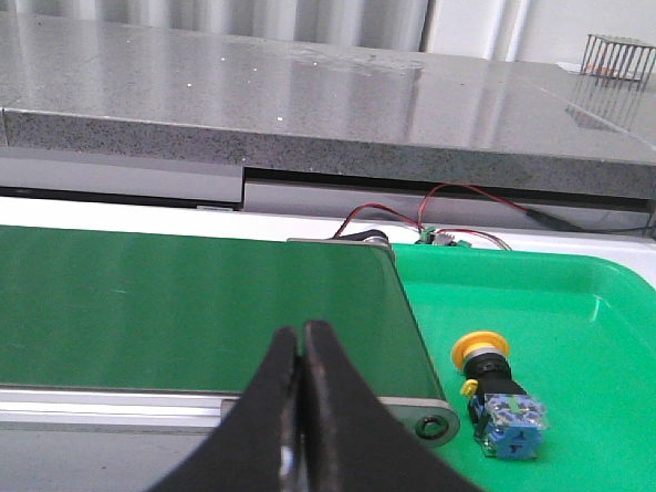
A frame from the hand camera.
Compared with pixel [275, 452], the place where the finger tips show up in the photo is higher.
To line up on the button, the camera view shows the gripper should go down.
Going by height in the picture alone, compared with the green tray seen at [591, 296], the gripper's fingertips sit lower.
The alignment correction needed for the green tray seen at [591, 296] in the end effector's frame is 0.250 meters to the right and 0.162 meters down.
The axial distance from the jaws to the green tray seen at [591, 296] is 0.330 meters.
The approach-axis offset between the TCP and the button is 0.170 meters.
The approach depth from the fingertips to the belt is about 0.182 meters.
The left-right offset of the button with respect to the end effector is 0.112 meters to the right.
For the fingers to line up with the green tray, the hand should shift 0.250 meters to the right.
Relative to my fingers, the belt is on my left.
